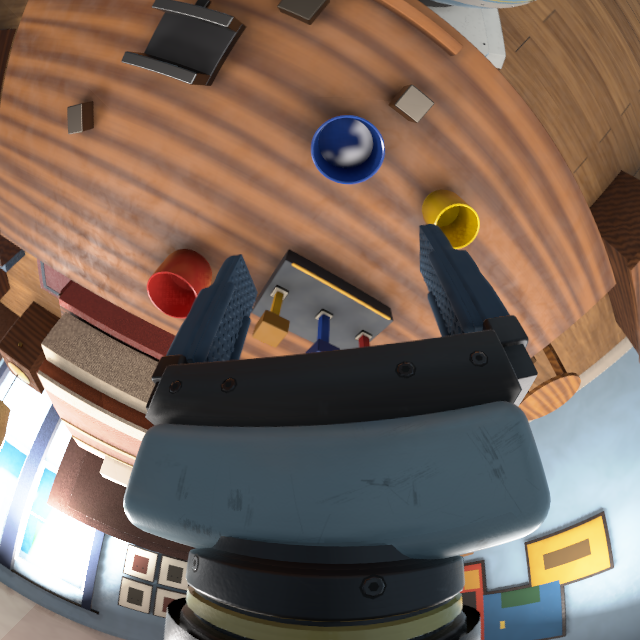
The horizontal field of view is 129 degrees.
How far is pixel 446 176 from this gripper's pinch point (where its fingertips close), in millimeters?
282

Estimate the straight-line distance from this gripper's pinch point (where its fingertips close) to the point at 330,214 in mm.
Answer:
246

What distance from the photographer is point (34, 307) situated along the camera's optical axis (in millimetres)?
1527

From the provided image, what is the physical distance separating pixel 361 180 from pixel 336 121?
0.092 meters

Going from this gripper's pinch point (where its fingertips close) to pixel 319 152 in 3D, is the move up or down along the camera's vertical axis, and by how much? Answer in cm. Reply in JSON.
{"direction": "up", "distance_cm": 17.3}

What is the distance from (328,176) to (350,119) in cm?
9.2

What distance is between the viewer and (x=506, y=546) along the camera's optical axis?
1687 mm

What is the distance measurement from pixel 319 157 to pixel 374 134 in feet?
0.232

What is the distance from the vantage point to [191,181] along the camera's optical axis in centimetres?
33.5

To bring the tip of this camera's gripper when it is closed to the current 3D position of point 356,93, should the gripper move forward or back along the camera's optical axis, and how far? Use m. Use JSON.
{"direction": "forward", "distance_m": 0.107}

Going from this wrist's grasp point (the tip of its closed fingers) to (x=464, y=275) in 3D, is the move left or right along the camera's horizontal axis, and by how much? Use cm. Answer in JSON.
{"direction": "right", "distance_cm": 4.7}

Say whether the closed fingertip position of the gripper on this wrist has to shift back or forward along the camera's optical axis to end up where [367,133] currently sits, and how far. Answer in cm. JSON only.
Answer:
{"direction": "forward", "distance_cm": 13.9}

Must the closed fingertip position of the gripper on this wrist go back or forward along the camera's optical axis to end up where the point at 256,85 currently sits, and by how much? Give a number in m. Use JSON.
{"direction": "forward", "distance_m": 0.101}

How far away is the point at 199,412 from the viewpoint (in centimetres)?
6.3

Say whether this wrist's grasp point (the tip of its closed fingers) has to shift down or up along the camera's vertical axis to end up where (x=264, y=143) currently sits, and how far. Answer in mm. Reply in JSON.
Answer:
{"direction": "up", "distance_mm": 189}

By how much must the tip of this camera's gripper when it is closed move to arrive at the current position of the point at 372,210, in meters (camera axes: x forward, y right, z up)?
(0.212, 0.065, 0.116)

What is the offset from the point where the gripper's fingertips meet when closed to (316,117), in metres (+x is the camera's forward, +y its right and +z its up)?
(0.130, -0.011, 0.210)

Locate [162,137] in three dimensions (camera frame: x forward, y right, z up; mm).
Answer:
(287, -213, 247)

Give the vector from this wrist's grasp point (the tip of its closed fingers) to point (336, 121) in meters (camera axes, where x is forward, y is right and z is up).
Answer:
(0.131, 0.013, 0.204)

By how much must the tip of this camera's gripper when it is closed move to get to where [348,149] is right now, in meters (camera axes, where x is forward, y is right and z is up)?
(0.154, 0.028, 0.177)
